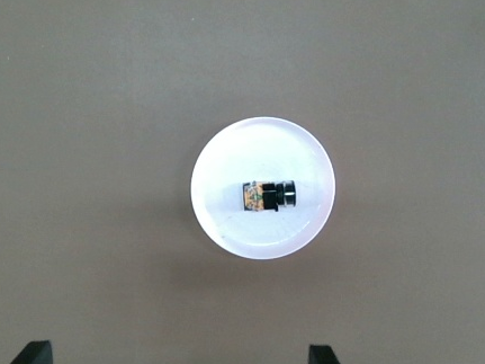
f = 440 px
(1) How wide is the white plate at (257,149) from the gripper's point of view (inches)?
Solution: approx. 7.2in
